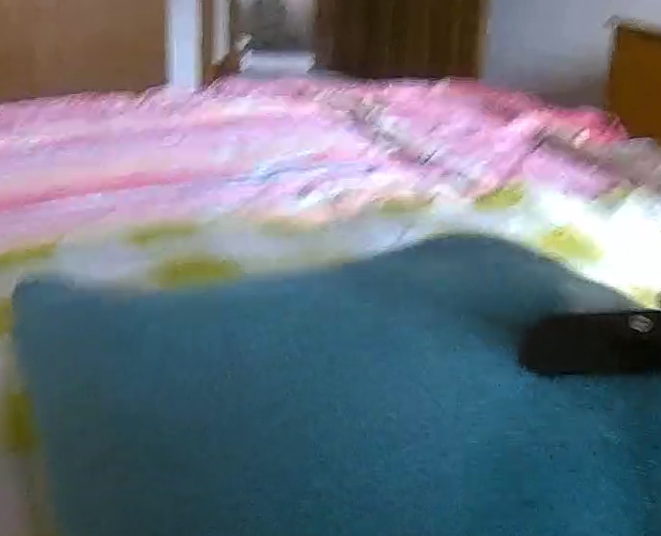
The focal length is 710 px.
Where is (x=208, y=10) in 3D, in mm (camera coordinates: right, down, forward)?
(-467, -1078, 2746)

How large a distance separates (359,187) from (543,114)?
0.643m

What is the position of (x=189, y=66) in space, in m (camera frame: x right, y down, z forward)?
(-0.498, -0.761, 2.503)

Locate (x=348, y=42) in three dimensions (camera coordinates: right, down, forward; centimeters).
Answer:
(11.3, -120.3, 361.4)

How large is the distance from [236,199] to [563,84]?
1921 millimetres

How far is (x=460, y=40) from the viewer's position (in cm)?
253.7

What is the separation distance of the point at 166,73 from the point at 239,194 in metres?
1.742

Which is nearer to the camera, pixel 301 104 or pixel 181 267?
pixel 181 267

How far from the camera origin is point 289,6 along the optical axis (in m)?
5.078

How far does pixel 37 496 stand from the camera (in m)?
0.263

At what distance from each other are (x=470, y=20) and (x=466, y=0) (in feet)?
0.273

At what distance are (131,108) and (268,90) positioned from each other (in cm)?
25.1

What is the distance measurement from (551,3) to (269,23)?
3227mm

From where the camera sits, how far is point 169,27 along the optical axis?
219.6 centimetres

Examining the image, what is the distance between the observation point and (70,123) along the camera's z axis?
94.3cm

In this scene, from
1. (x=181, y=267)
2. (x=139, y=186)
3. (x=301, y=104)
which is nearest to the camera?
(x=181, y=267)

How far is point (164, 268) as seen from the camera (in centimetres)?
47.3

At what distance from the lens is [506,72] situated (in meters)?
2.460

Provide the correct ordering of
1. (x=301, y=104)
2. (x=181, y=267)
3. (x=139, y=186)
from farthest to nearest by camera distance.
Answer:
1. (x=301, y=104)
2. (x=139, y=186)
3. (x=181, y=267)

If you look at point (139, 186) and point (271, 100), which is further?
point (271, 100)

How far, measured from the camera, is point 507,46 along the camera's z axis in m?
2.435

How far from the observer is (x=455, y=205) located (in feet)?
2.191
